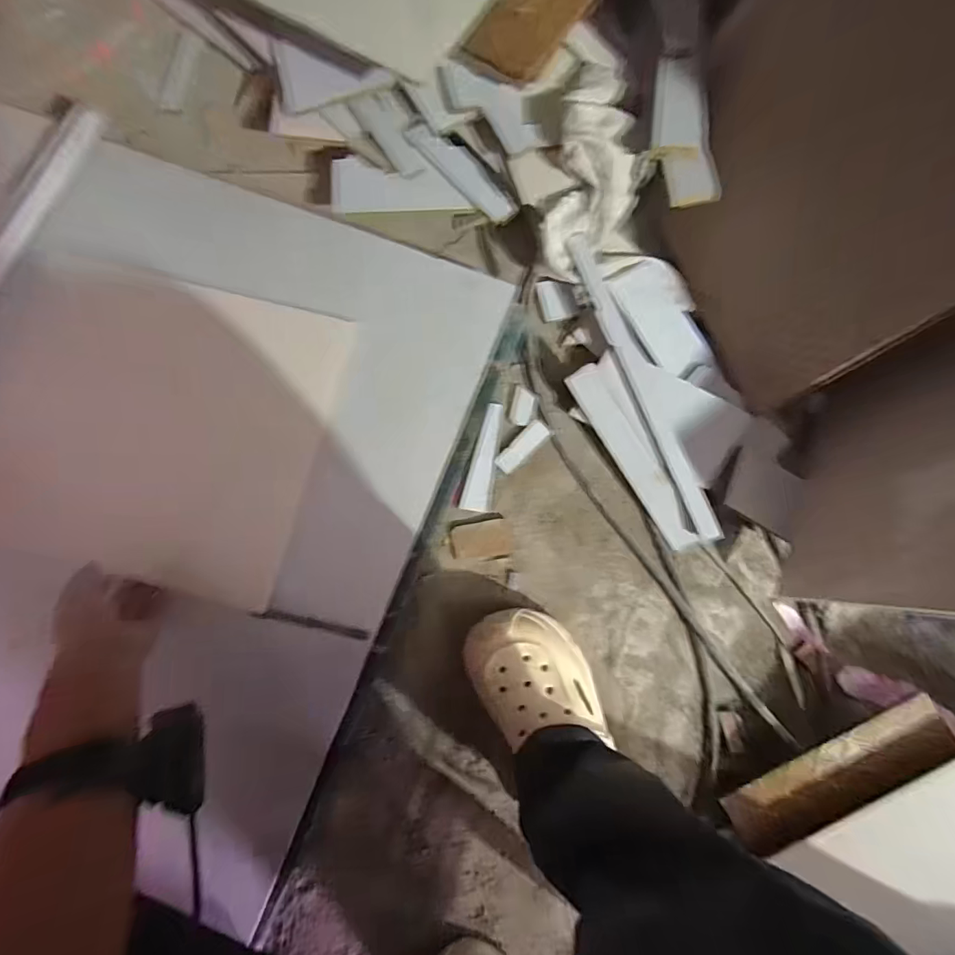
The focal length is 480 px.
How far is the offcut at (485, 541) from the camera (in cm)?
60.3
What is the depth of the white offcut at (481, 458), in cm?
61.8
